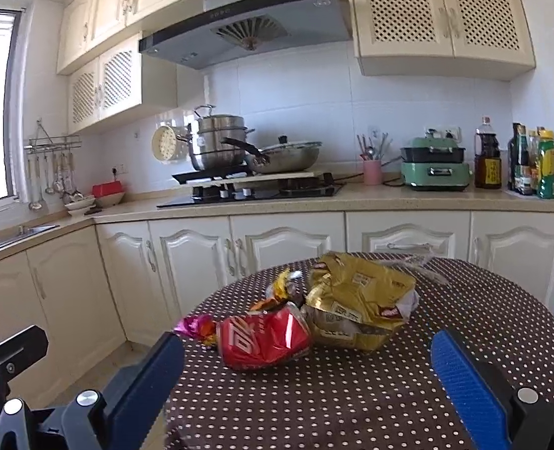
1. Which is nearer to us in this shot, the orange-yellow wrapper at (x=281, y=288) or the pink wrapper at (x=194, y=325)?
pink wrapper
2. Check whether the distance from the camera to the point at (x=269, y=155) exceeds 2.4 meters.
No.
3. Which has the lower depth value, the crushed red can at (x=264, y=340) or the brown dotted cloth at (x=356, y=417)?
brown dotted cloth
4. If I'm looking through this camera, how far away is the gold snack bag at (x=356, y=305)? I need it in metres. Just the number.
0.325
